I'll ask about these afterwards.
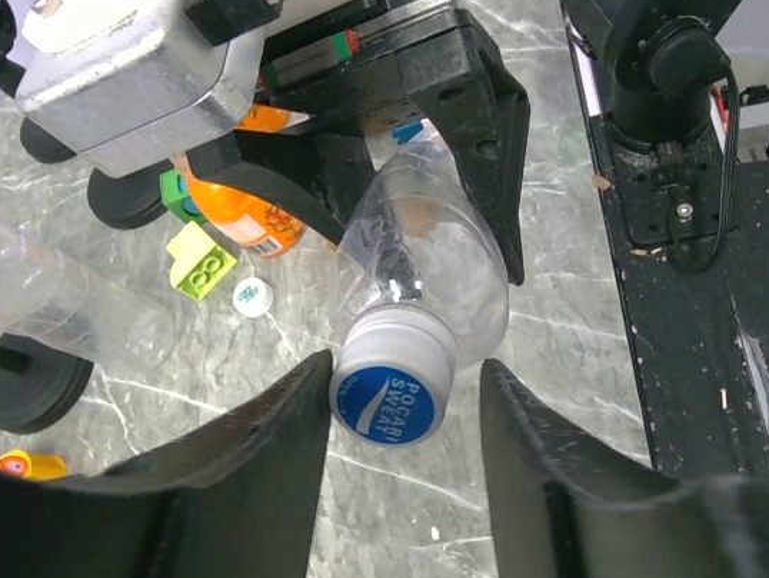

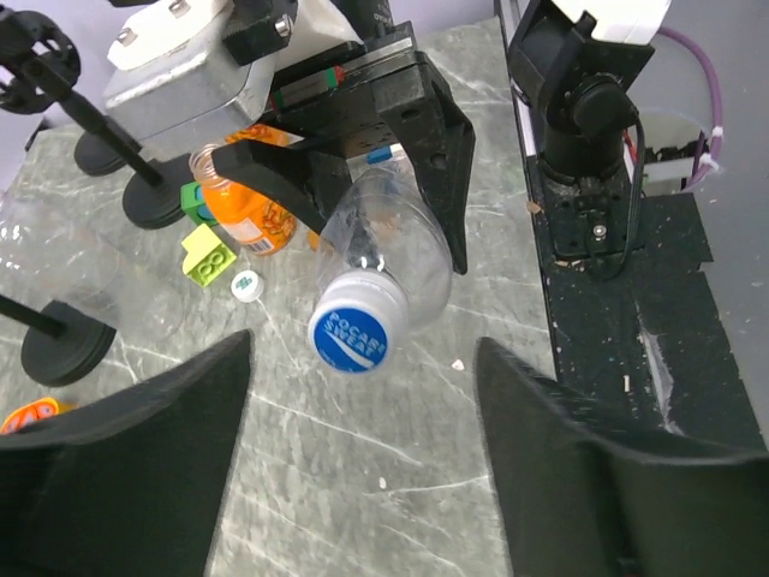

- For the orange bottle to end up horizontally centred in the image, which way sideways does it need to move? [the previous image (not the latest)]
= right
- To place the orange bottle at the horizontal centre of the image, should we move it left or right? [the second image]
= right
